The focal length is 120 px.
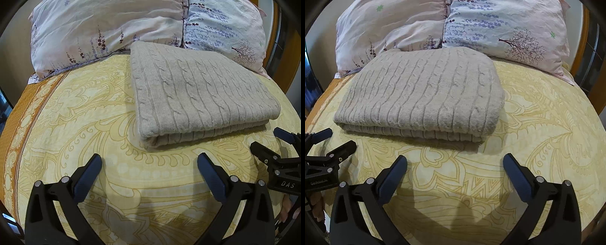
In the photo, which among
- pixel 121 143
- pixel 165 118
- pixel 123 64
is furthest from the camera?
pixel 123 64

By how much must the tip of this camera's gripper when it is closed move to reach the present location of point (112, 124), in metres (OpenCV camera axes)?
(-0.045, -0.033, 0.002)

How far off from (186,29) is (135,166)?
0.370m

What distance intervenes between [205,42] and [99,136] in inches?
13.65

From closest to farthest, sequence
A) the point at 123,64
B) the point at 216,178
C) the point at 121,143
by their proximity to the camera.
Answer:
the point at 216,178 → the point at 121,143 → the point at 123,64

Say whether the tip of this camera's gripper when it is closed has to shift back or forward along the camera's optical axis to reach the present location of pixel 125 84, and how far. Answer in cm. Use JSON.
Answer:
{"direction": "forward", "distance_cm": 5.1}

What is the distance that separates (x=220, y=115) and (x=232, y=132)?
53 millimetres

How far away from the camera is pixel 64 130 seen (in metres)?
0.129

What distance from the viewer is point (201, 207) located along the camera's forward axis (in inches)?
3.05

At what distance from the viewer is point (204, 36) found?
0.232 m

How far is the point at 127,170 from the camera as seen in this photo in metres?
0.101

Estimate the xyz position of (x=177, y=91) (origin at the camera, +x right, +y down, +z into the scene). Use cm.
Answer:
(2.9, -3.3, 11.5)

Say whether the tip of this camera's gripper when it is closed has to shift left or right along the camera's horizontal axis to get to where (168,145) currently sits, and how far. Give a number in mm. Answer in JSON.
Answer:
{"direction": "right", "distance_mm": 20}

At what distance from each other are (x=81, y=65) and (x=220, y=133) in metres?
0.372

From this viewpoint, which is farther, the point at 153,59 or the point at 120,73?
the point at 120,73

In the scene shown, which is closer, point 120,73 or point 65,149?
point 65,149

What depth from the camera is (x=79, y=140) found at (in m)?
0.119

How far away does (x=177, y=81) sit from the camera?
11.8cm

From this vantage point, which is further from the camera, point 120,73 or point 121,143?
point 120,73

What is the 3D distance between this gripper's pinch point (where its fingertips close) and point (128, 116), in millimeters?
50

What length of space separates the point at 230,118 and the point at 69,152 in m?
0.185

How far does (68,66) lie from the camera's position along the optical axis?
252 mm

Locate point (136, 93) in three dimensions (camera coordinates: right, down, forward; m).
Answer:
(-0.013, -0.030, 0.115)

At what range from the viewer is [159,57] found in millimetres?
133

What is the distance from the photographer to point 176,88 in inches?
4.54

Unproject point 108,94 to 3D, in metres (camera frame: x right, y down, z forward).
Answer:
(-0.063, -0.043, 0.166)

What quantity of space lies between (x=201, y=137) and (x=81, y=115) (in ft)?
0.519
